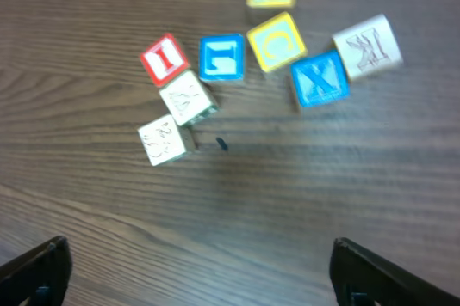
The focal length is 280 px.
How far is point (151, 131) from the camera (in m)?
0.21
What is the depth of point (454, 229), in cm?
18.4
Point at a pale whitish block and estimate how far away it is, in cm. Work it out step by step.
Pixel: (367, 45)
Edge pixels: (358, 24), (377, 70)
Apparent size = √((377 - 358)² + (70 - 24)²) = 50 px
Physical size ≈ 3.0 cm
Distance from the camera = focal length × physical size / apparent size = 280 × 3.0 / 50 = 16.8 cm
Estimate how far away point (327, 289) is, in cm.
20.9
